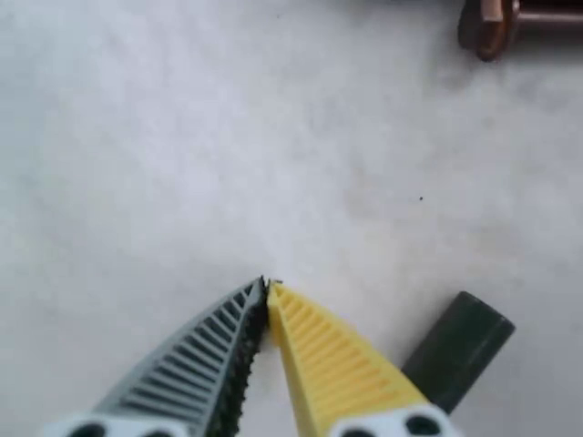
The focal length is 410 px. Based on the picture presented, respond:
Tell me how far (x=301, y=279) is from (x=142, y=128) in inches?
2.54

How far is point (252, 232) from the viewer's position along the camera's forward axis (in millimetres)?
122

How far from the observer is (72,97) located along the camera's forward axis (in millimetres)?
120

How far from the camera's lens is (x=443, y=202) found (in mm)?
122

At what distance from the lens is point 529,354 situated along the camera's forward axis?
0.420 ft

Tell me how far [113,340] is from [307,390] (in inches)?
2.82

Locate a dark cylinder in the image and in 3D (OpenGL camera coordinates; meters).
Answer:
(455,350), at (0.046, -0.037, -0.111)

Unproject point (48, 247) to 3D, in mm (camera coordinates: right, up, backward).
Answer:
(-71, -10, -126)

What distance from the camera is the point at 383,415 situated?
3.05 inches

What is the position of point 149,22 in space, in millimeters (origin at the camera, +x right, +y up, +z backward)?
(-38, 55, -119)

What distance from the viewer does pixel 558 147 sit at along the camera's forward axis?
0.12m

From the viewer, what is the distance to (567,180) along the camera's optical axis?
125 millimetres

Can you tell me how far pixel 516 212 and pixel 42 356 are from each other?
0.15 metres

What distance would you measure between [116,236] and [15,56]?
0.192 ft

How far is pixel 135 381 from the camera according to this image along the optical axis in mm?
86
